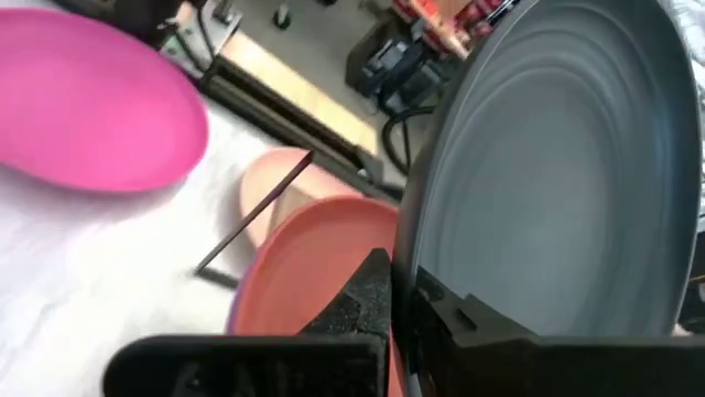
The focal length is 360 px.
Camera-to-spot at pixel 620,215 range? Reply in plain English.
Answer: Maybe 17.8 cm.
Of the two, the spot at pixel 73,95 and the spot at pixel 670,179, which is closest to the camera? Reply in plain English.
Answer: The spot at pixel 670,179 is closest.
The spot at pixel 542,96 or the spot at pixel 358,87: which one is farther away from the camera? Reply in plain English.
Answer: The spot at pixel 358,87 is farther.
The spot at pixel 604,116 vs the spot at pixel 262,38, which is nearer the lens? Reply in plain English.
Answer: That would be the spot at pixel 604,116.
